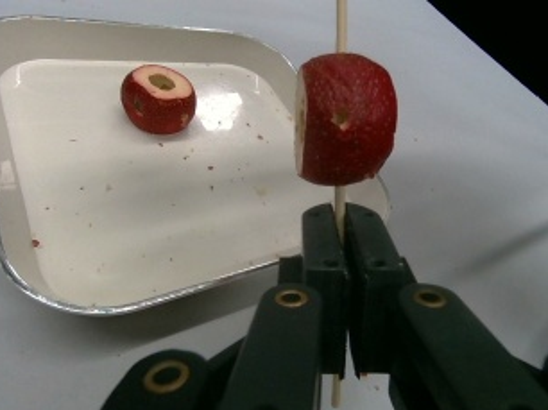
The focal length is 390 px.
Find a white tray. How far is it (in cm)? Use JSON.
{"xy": [137, 217], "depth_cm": 14.6}
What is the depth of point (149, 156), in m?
0.167
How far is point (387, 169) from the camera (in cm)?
23.0
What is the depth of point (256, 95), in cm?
22.4
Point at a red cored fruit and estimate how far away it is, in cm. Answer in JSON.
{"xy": [158, 97], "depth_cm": 16.2}
